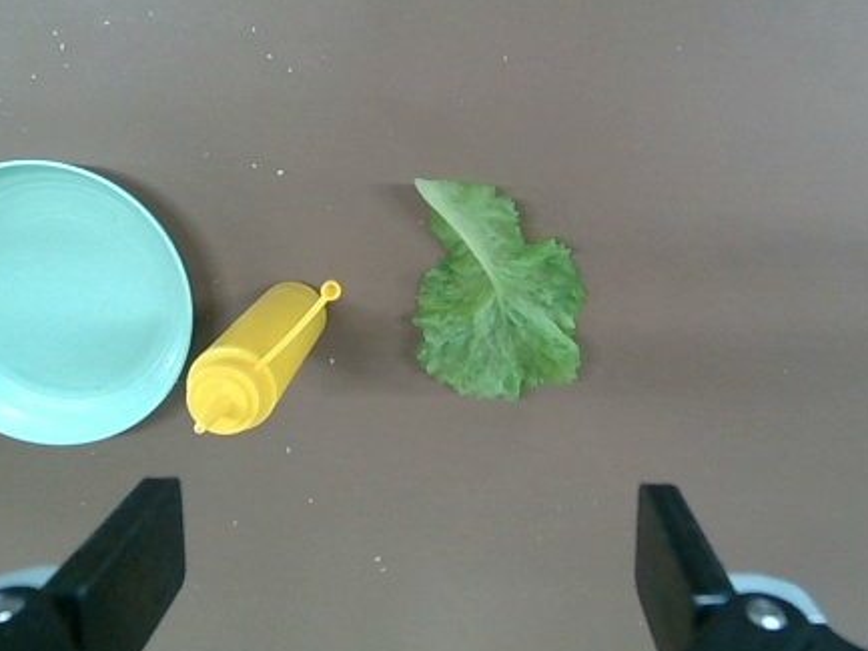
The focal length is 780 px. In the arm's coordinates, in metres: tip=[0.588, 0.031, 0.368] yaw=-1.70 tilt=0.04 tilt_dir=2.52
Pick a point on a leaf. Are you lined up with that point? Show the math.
Leaf: pixel (500, 305)
Spot straight below the gripper: (455, 235)
Gap right in the image ~ 0.028 m
Gap up in the image ~ -0.052 m
Image right, in the arm's axes = (cos(yaw), sin(yaw)) = (cos(-1.70), sin(-1.70)) = (-0.129, -0.992)
Image up, in the arm's axes = (-sin(yaw), cos(yaw)) = (0.992, -0.129)
Move = gap right * image right + gap up * image up = 0.028 * (-0.129, -0.992) + (-0.052) * (0.992, -0.129) = (-0.055, -0.021) m
Goal = tip + move = (0.588, 0.031) + (-0.055, -0.021) = (0.533, 0.010) m
Distance to move = sqrt((-0.055)**2 + (-0.021)**2) = 0.059 m
Lined up (within 0.02 m)? 0.059 >= 0.02, so no
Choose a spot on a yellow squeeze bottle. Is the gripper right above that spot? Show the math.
Yellow squeeze bottle: pixel (237, 381)
Spot straight below the gripper: (455, 235)
Gap right in the image ~ -0.108 m
Gap up in the image ~ -0.053 m
Image right, in the arm's axes = (cos(yaw), sin(yaw)) = (cos(-1.70), sin(-1.70)) = (-0.129, -0.992)
Image up, in the arm's axes = (-sin(yaw), cos(yaw)) = (0.992, -0.129)
Move = gap right * image right + gap up * image up = -0.108 * (-0.129, -0.992) + (-0.053) * (0.992, -0.129) = (-0.039, 0.114) m
Goal = tip + move = (0.588, 0.031) + (-0.039, 0.114) = (0.549, 0.145) m
Distance to move = sqrt((-0.039)**2 + 0.114**2) = 0.120 m
Lined up (within 0.02 m)? 0.120 >= 0.02, so no
